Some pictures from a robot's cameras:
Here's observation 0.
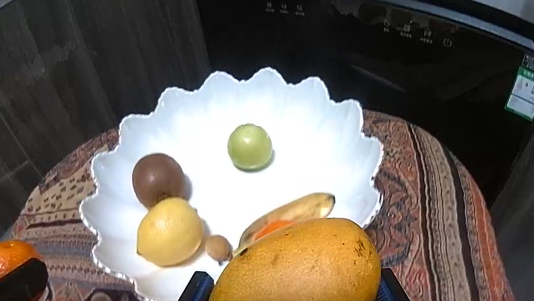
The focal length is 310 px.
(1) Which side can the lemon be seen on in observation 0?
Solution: left
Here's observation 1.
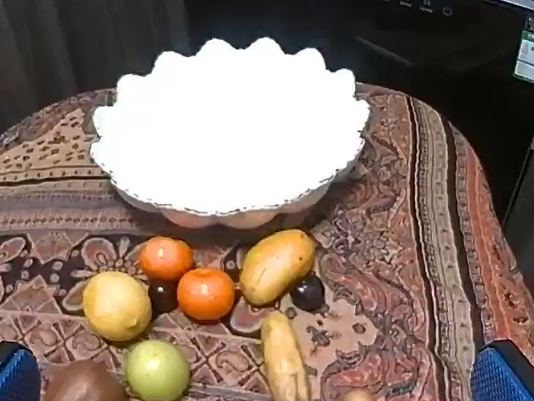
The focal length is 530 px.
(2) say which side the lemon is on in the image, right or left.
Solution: left
